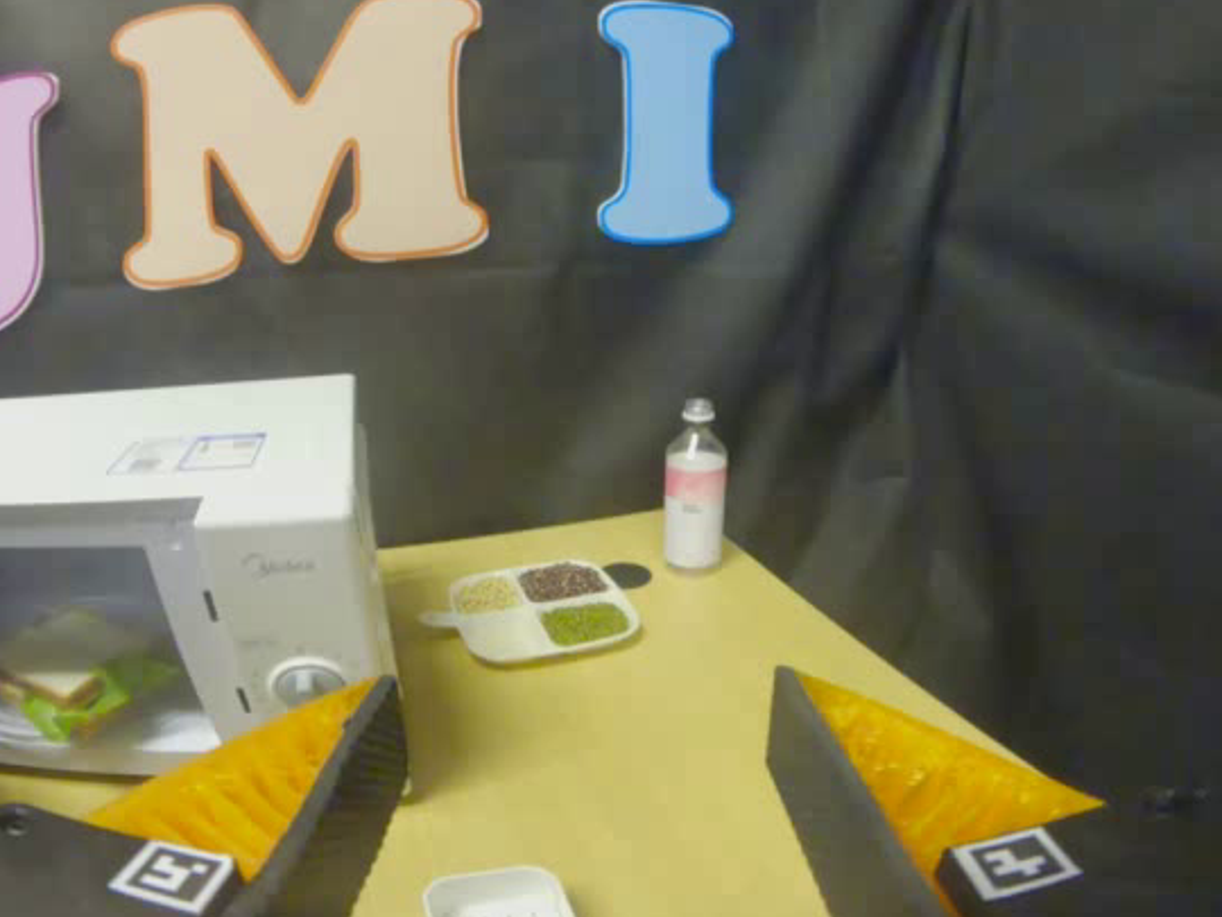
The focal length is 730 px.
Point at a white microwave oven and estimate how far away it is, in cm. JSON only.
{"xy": [28, 542], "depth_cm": 30.5}
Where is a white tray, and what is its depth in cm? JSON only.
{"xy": [501, 632], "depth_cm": 60.9}
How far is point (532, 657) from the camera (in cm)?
57.6
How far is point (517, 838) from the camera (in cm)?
37.8
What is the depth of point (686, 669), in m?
0.566
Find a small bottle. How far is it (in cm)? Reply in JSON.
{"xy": [693, 456], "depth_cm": 70.0}
